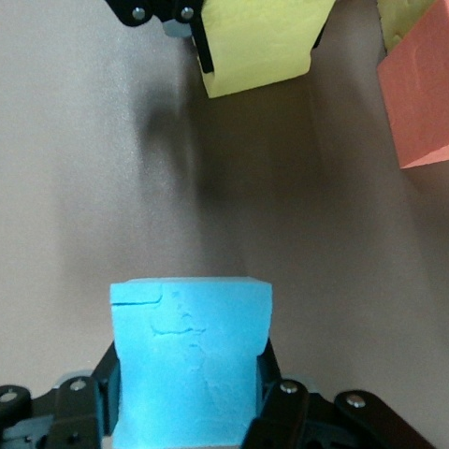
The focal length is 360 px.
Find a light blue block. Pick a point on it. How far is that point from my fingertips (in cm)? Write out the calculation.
Where the fingertips would meet: pixel (192, 365), depth ≈ 16.4 cm
Light blue block: pixel (192, 334), depth ≈ 13.3 cm
Ahead = object depth - fingertip depth = 13.3 - 16.4 = -3.1 cm
Right of the fingertips ≈ 0.2 cm
Down from the fingertips ≈ -2.3 cm
Straight-line distance = √(ahead² + right² + down²) = √((-3.1)² + 0.2² + (-2.3)²) = 3.9 cm
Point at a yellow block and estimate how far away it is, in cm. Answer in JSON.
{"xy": [261, 39], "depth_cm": 16.2}
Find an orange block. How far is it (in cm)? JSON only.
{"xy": [446, 77], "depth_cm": 16.1}
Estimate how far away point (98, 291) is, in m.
0.19
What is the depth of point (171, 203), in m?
0.20
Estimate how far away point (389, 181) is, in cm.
20.5
